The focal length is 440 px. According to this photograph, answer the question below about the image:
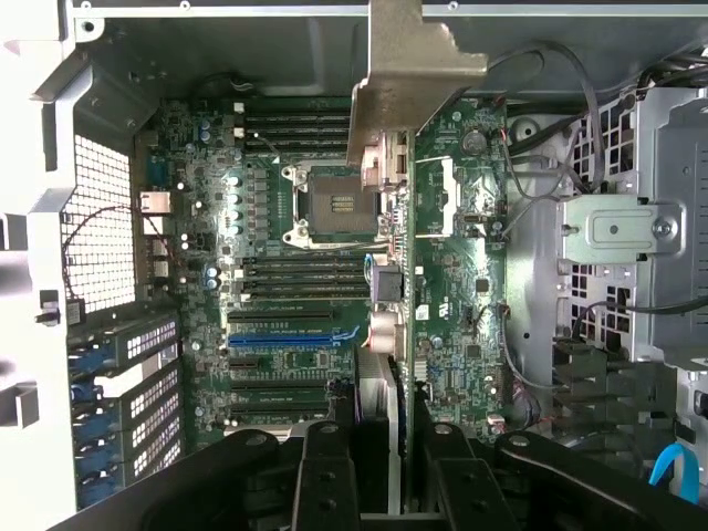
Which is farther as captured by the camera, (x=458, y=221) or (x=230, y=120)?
(x=230, y=120)

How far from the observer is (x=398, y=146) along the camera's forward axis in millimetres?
123

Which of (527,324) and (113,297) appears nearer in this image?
(113,297)

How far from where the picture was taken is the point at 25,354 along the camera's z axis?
389 mm

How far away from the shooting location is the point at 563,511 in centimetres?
9.0

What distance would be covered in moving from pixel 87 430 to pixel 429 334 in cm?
26.1

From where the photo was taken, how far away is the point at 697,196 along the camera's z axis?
0.30 metres

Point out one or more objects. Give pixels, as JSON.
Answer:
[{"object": "gpu", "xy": [408, 290]}]

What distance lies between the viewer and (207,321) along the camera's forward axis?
1.240 ft

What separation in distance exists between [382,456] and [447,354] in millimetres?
280

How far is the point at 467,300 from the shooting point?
0.38m

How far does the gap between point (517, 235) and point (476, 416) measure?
16.6cm

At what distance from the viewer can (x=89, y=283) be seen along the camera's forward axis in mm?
276

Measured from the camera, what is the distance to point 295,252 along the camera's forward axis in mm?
375

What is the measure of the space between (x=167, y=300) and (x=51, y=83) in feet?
0.62

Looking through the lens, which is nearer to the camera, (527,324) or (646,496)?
(646,496)

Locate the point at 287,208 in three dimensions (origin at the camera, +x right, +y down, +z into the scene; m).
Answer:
(-0.056, -0.053, 0.373)

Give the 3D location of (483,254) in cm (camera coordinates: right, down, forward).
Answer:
(11.4, -1.4, 38.0)
